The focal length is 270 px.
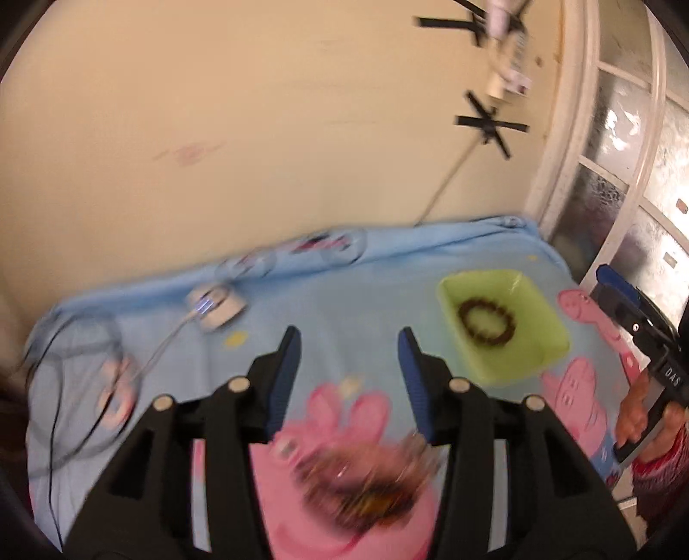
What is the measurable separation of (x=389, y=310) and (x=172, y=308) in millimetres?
327

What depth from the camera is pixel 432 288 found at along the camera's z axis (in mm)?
415

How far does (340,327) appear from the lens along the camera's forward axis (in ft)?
1.142

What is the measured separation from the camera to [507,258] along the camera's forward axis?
489mm

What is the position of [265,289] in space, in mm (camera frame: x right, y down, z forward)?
(-125, 24, 386)

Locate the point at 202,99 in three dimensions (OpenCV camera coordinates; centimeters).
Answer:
(-17.7, -21.0, 23.4)

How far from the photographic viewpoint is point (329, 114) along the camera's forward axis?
0.307 metres

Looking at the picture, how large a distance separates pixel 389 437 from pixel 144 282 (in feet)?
1.349

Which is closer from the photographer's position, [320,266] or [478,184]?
[320,266]

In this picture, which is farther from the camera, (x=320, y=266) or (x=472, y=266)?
(x=472, y=266)

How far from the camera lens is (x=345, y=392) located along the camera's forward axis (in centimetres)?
28.1

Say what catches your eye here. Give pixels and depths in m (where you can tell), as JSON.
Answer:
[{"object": "green square tray", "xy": [540, 318], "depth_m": 0.333}, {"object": "dark beaded bracelet", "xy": [486, 322]}]

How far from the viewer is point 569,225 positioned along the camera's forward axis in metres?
0.536

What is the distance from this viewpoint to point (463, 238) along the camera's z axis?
49.6 centimetres

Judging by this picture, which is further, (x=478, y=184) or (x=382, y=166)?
(x=478, y=184)

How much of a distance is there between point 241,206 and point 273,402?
1.091 ft

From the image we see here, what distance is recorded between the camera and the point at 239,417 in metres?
0.064

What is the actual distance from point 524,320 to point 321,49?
489 mm
